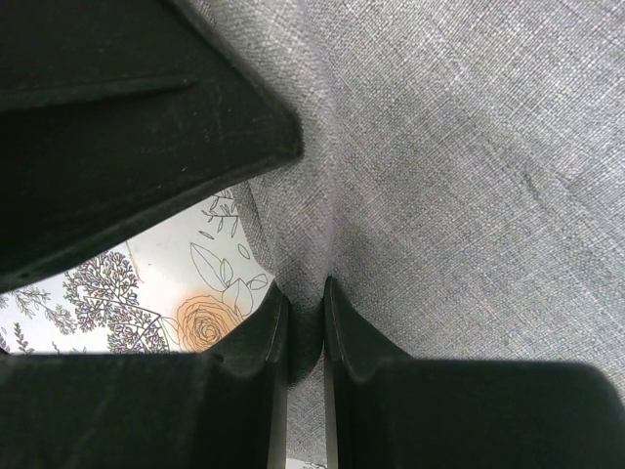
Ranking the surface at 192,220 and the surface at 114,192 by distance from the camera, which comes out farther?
surface at 192,220

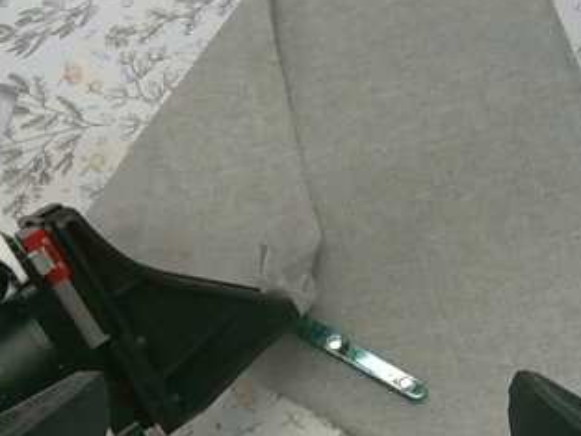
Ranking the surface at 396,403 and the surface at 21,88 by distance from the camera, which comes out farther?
surface at 21,88

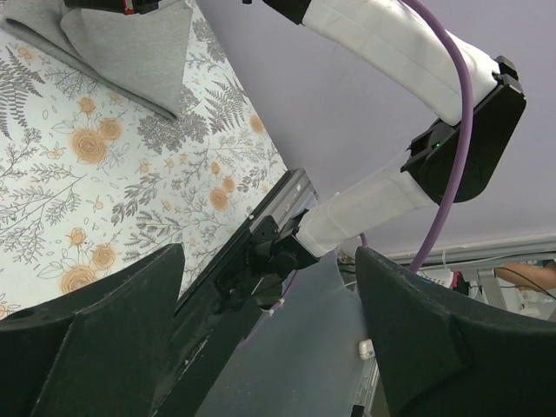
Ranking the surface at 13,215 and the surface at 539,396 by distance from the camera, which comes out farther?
surface at 13,215

